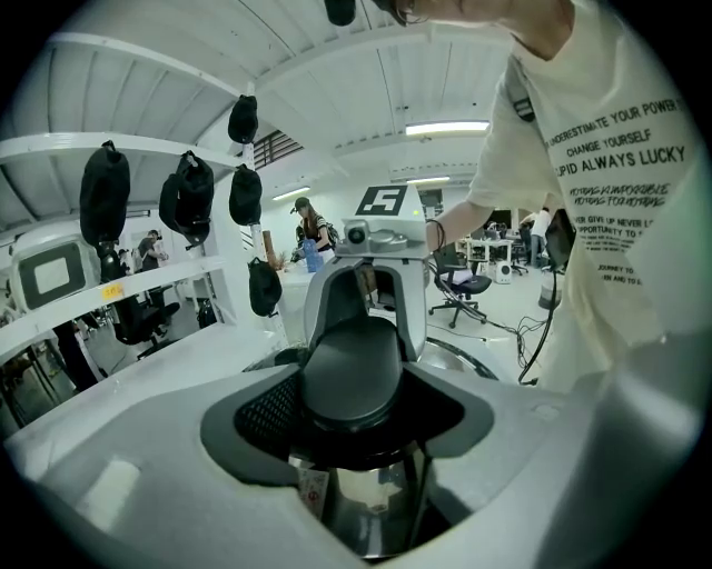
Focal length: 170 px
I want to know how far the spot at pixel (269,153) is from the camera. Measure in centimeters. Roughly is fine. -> 326
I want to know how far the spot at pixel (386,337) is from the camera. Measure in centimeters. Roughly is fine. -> 10
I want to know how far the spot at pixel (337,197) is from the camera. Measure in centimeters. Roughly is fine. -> 419
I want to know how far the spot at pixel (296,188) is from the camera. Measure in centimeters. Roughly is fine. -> 416
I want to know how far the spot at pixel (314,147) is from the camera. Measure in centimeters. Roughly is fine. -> 228
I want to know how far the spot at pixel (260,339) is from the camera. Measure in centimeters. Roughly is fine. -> 75
